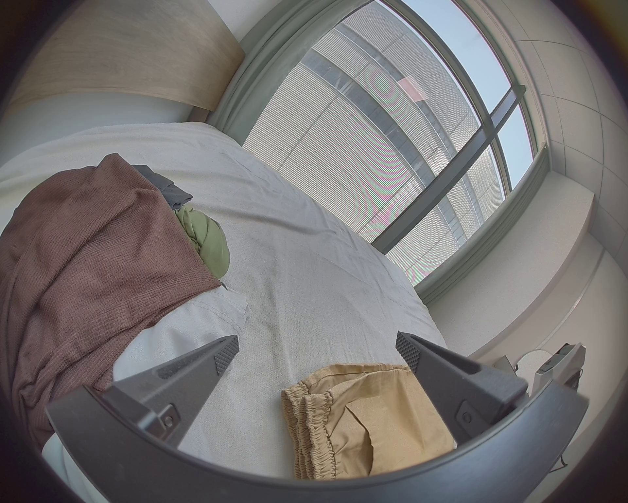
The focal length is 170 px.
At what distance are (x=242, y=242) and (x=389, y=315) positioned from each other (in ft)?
1.74

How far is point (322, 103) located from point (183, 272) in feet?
3.91

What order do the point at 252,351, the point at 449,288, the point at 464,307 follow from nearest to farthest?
the point at 252,351 < the point at 464,307 < the point at 449,288

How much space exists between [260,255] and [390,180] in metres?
1.22

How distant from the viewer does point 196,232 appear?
199 mm

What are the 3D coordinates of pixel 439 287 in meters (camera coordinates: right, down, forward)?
(1.409, 0.399, 1.618)

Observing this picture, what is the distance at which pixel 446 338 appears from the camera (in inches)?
54.90

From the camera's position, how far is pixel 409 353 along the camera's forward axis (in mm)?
75

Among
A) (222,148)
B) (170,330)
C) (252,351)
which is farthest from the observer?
(222,148)

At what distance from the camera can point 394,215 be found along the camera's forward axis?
134.3 centimetres

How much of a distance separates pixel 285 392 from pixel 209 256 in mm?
194

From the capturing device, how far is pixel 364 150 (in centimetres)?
103.5

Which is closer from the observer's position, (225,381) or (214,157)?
(225,381)

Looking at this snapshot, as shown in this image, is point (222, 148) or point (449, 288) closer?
point (222, 148)

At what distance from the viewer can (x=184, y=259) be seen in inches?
6.66

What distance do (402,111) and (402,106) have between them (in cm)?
3.1

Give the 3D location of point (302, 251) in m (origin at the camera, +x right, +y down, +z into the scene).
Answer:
(-0.032, -0.002, 0.465)

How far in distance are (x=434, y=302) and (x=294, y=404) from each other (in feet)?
6.98

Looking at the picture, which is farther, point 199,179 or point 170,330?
point 199,179

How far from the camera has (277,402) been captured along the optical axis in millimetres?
160

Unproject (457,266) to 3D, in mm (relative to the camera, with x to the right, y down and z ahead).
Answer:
(1525, 158, 1467)

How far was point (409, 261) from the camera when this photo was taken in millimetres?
1513

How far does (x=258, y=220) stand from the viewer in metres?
0.42
